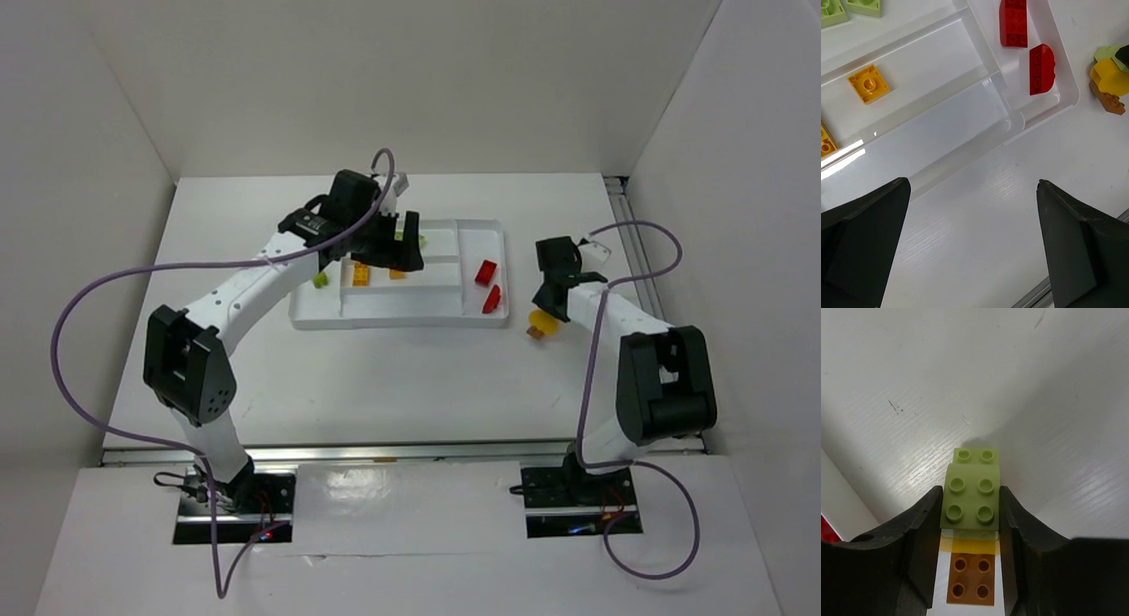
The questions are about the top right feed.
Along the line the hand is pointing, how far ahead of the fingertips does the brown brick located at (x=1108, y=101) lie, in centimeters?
21.9
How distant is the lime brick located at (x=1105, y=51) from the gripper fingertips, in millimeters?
348
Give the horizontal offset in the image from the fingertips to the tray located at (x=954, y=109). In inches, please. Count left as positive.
1.1
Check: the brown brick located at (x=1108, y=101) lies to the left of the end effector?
no
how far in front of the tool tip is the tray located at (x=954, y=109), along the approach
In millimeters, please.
172
